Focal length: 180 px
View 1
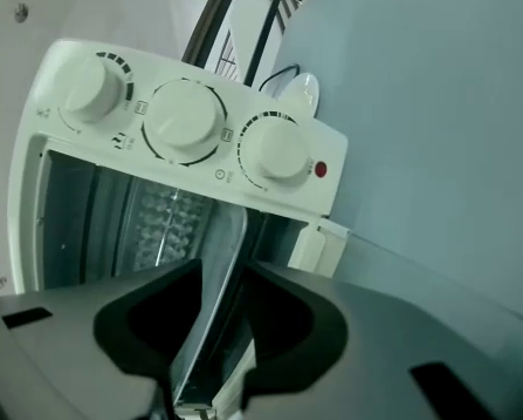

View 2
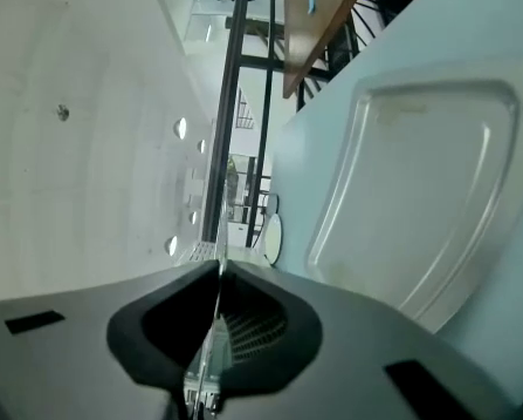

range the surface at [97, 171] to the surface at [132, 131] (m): 1.225
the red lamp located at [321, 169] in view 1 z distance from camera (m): 0.135
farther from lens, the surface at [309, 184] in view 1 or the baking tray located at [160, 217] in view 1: baking tray located at [160, 217] in view 1
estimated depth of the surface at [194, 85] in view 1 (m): 0.077
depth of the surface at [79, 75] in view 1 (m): 0.046
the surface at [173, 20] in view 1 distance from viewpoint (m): 1.909
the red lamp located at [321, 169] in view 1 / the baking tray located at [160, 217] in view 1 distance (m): 0.316
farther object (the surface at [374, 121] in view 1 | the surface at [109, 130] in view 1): surface at [374, 121] in view 1
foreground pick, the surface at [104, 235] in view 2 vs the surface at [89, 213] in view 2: surface at [89, 213] in view 2
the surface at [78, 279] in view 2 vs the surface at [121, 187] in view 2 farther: surface at [121, 187] in view 2
